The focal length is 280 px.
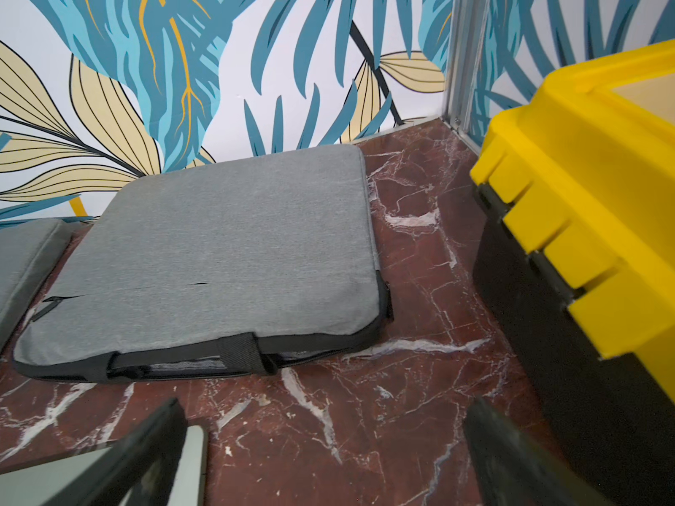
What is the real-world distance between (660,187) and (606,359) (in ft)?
0.209

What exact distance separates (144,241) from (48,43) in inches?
10.26

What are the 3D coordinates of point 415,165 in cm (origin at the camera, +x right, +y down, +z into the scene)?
(11.4, -12.0, 42.3)

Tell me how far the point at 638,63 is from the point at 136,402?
0.432 metres

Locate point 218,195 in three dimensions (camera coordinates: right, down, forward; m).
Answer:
(-0.171, -0.077, 0.397)

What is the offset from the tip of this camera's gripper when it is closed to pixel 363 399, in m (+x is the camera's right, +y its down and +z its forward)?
(0.026, 0.065, 0.147)

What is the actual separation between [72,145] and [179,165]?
0.488 ft

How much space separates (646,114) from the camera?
0.128m

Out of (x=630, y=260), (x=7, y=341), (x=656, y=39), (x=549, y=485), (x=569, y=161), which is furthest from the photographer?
(x=7, y=341)

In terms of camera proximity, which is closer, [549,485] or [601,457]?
[549,485]

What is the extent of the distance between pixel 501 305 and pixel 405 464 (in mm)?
139

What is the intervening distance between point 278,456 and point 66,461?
0.650ft

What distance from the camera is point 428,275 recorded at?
30.7 cm

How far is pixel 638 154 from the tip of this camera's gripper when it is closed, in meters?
0.149

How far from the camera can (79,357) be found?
270mm

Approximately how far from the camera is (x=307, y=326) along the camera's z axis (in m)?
0.245

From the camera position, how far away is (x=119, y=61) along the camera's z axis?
36.5 centimetres

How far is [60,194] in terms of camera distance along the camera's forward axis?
454 mm

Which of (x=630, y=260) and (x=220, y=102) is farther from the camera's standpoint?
(x=220, y=102)

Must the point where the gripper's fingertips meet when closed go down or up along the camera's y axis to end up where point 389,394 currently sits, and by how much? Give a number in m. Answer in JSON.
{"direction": "down", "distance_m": 0.061}

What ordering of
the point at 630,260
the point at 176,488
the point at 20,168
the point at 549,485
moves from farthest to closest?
the point at 20,168
the point at 176,488
the point at 630,260
the point at 549,485

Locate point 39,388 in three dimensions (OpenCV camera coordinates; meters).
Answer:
(-0.323, 0.137, 0.292)

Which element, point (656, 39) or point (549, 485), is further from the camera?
point (656, 39)

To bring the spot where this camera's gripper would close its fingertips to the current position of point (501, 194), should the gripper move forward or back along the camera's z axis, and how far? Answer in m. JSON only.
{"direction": "forward", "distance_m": 0.075}

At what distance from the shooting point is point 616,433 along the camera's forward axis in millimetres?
145

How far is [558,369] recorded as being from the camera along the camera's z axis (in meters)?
0.181

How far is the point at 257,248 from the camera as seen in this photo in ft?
1.063
